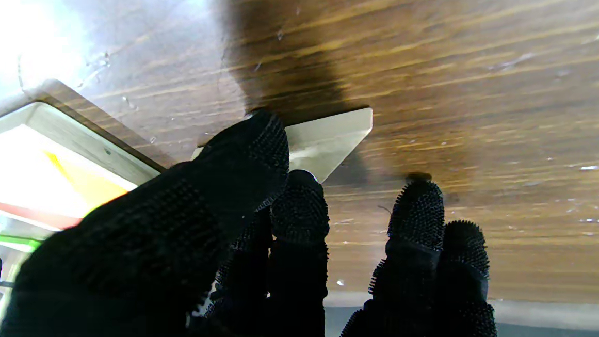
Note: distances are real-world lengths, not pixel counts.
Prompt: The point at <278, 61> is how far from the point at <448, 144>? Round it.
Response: 6 cm

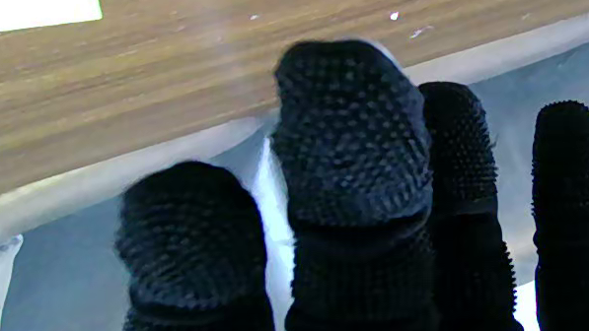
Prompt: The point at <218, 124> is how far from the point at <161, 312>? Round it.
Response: 38 cm

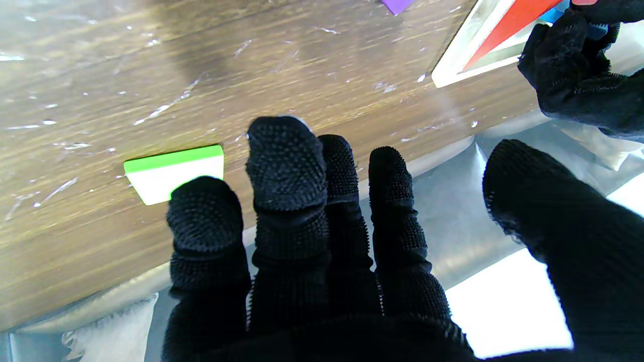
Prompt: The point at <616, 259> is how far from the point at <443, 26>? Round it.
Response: 15 cm

